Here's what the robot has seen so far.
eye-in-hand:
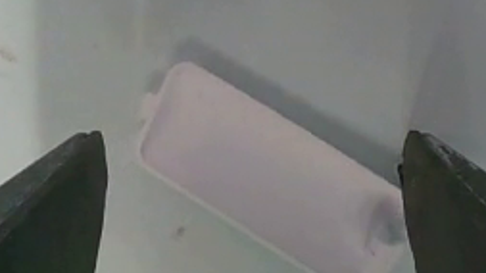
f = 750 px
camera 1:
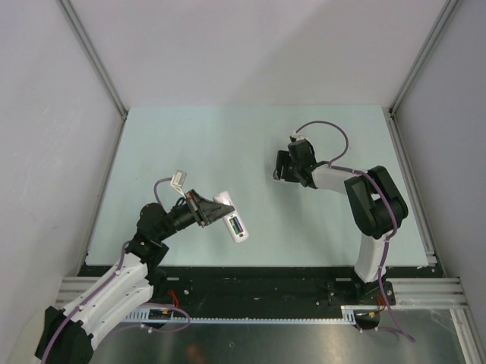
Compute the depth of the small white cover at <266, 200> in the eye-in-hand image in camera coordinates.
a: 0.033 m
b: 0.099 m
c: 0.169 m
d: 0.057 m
c: 0.169 m
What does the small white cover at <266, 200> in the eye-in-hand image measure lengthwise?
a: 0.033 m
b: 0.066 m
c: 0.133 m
b: 0.066 m
